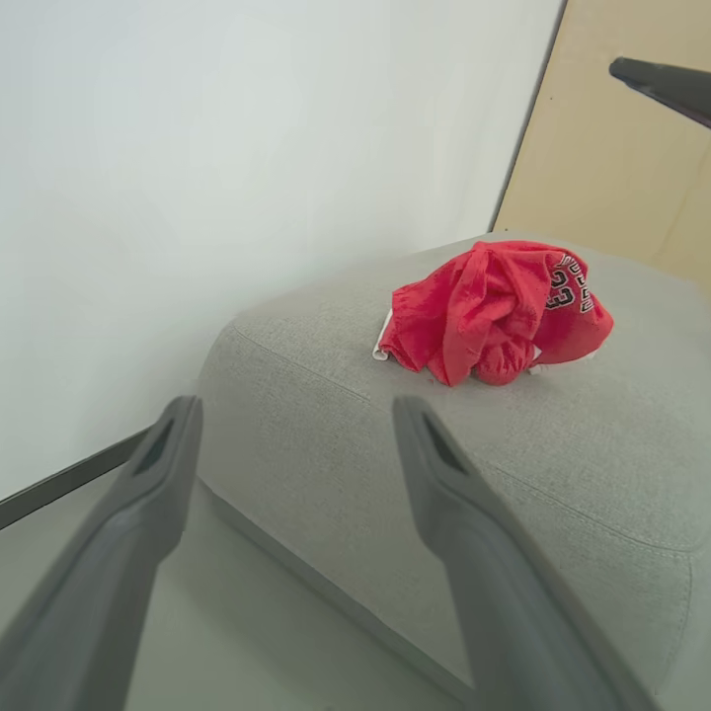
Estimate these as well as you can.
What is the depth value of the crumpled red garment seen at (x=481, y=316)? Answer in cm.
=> Depth: 40.9 centimetres.
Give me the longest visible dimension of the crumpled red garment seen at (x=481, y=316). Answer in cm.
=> Probably 19.7 centimetres.
